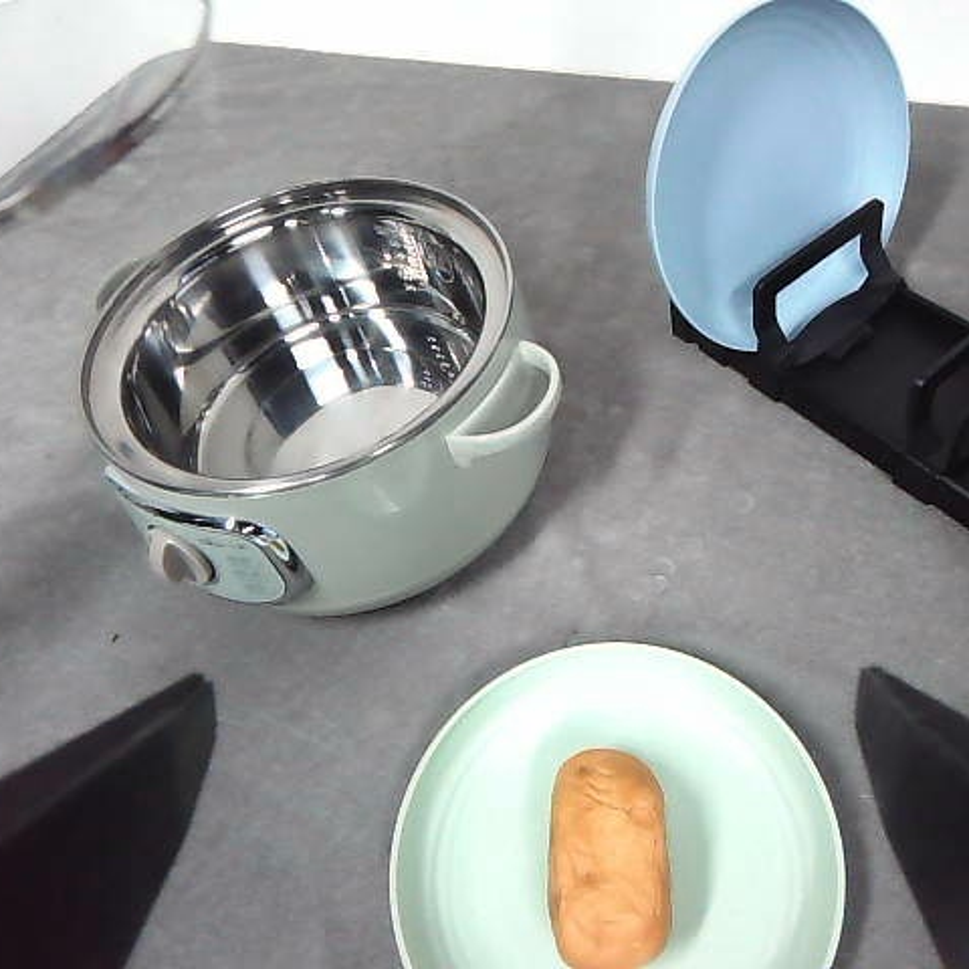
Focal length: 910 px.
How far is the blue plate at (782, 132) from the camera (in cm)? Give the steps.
Physical span ≈ 19.1 cm
Edge pixels: (656, 259), (894, 59)
Apparent span = sqrt((894 - 656)^2 + (259 - 59)^2) = 311 px
Distance from the camera = focal length * physical span / apparent span = 910 * 19.1 / 311 = 55.9 cm
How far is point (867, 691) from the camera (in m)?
0.134
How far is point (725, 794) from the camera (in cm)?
42.6
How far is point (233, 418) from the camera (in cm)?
55.9
